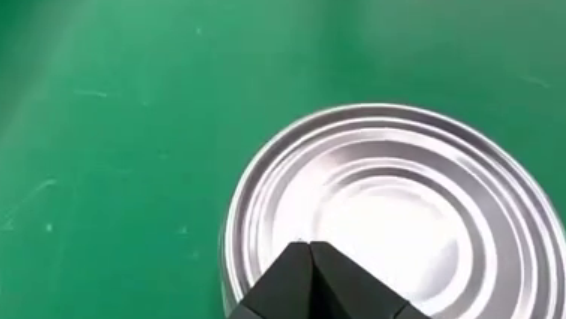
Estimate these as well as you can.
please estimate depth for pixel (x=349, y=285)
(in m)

0.081

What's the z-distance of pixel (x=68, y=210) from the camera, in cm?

13.7

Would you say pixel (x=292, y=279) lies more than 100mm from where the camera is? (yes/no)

no

